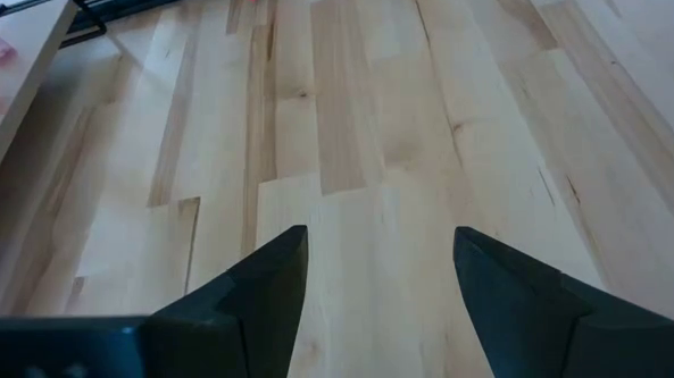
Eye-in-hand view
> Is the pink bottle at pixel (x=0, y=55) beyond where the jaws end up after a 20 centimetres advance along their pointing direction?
Yes
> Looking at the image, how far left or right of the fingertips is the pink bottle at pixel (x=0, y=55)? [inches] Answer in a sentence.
Laterally, the pink bottle at pixel (x=0, y=55) lies away from the gripper tips by 13.4 inches to the left.
